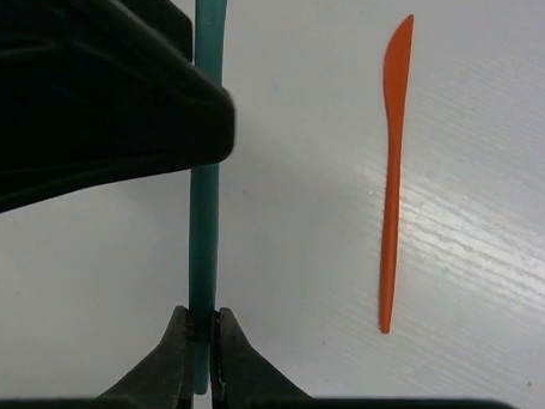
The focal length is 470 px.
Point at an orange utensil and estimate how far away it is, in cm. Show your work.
Location: (399, 48)
Edges: (380, 308), (400, 26)
Apparent span = sqrt((400 - 380)^2 + (308 - 26)^2) = 283 px
Real span ≈ 16.8 cm
Distance from the camera = focal length * real span / apparent span = 470 * 16.8 / 283 = 27.9 cm
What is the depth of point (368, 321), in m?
0.291
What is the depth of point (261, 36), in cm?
29.5
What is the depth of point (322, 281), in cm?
29.7
